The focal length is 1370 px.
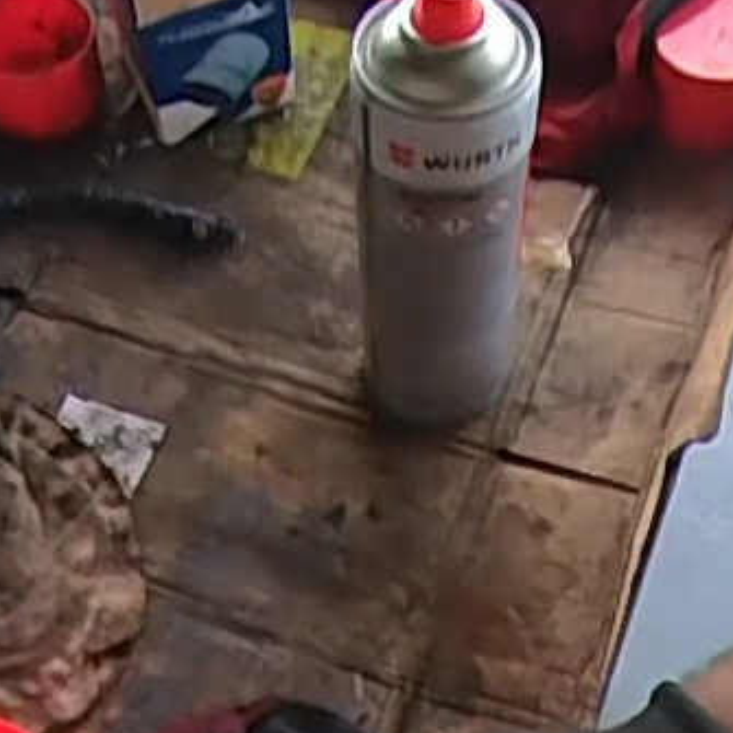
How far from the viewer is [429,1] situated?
0.46m

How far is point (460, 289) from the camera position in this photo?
55.9cm

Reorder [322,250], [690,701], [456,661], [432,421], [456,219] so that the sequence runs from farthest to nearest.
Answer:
[322,250] → [432,421] → [456,661] → [456,219] → [690,701]

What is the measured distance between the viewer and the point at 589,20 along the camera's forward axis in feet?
2.60

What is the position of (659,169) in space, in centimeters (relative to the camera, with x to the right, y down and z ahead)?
(14.6, -9.8, 69.9)

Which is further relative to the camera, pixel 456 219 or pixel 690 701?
pixel 456 219

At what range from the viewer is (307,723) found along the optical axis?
21.34 inches

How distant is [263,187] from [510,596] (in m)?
0.26

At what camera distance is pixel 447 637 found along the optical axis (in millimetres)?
568

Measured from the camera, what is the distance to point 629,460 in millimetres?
603

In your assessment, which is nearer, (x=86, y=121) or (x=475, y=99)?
(x=475, y=99)

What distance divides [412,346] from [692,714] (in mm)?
220

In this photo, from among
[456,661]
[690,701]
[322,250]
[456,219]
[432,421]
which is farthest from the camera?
[322,250]

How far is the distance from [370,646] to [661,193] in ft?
0.92

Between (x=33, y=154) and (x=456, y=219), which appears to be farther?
(x=33, y=154)

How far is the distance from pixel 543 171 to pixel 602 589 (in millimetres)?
232

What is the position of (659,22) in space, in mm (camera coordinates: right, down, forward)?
(146, -171, 704)

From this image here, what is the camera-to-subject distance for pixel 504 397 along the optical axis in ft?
2.07

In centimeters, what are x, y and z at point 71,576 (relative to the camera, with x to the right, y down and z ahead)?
(-12.8, 9.1, 58.8)

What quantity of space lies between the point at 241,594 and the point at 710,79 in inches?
13.31

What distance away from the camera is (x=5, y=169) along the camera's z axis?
0.73 m

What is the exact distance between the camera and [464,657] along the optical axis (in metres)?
0.56

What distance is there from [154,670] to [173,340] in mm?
168
